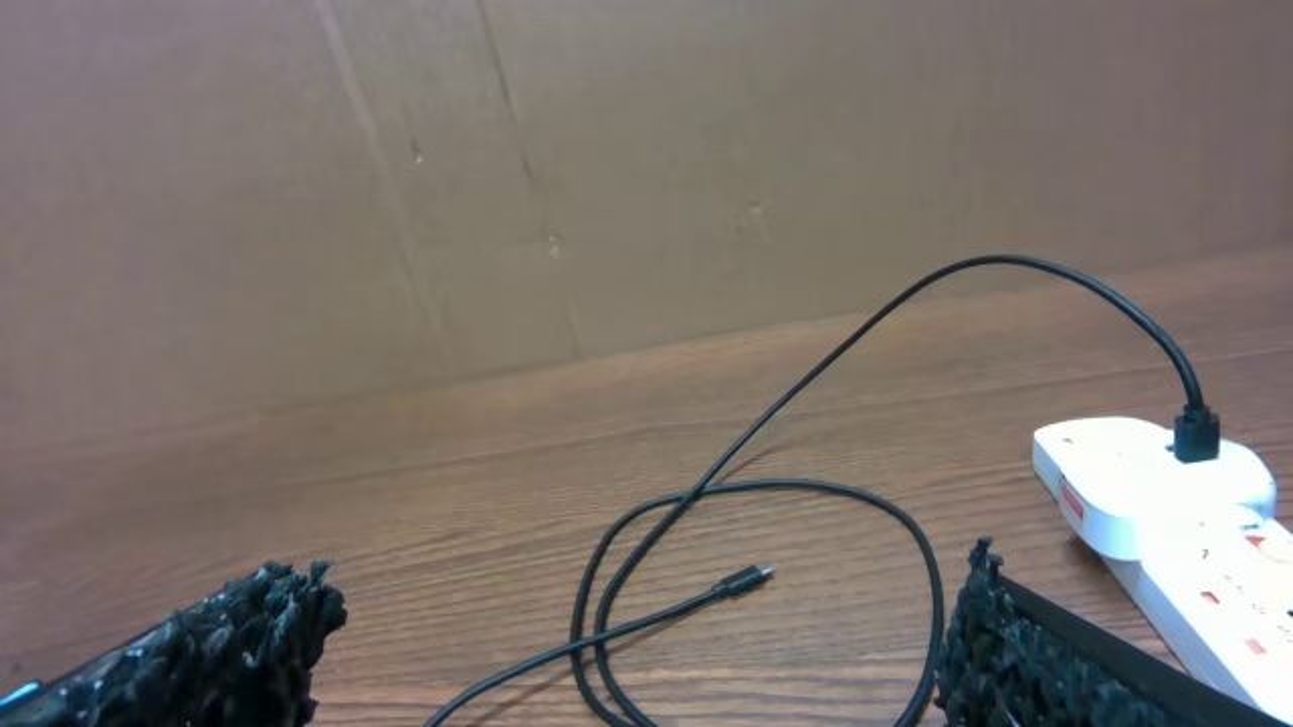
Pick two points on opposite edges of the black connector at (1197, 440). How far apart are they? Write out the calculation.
Actual size ≈ 2.3 cm
Endpoints: (1197, 406), (1197, 461)
Size in the image = 461 - 406 = 55 px
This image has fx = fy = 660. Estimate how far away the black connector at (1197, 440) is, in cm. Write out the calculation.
Distance from the camera = focal length · actual size / size in the image = 660 · 2.3 / 55 = 27.6 cm
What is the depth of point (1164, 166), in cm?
52.9
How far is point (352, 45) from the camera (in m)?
0.57
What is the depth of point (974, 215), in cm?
56.3
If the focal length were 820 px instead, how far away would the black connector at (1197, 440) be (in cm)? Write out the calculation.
Distance from the camera = focal length · actual size / size in the image = 820 · 2.3 / 55 = 34.3 cm
